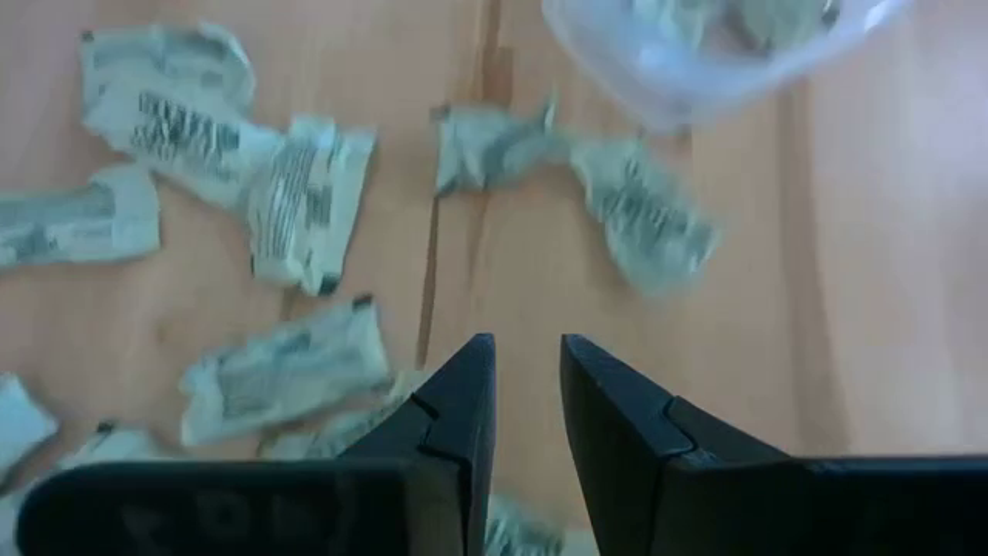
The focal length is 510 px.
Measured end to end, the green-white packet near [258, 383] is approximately 5.5cm.
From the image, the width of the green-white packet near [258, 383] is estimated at 2.6cm.
